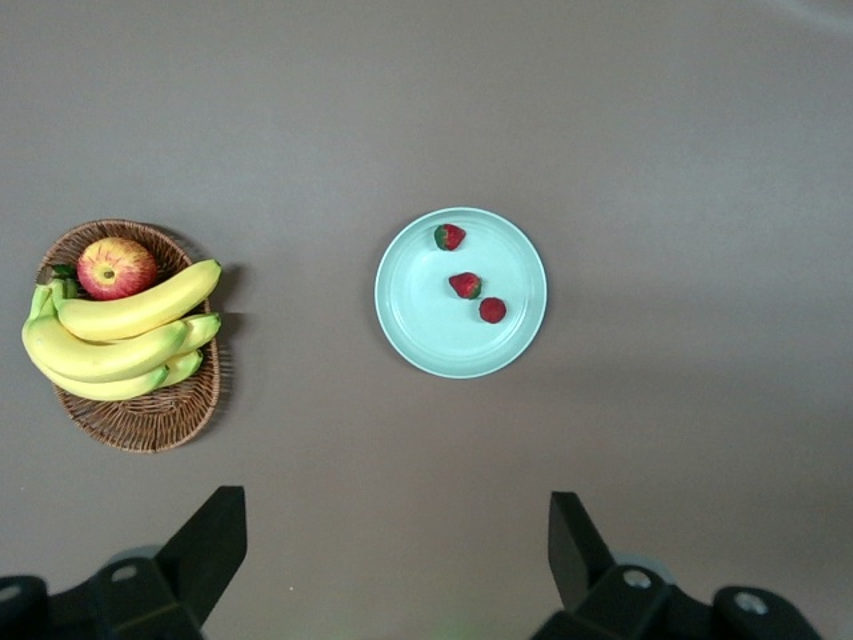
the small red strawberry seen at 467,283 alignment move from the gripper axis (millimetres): 51 right and 73 up
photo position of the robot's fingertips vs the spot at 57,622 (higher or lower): higher
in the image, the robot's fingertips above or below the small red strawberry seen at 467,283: below
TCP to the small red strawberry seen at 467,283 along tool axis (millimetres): 437
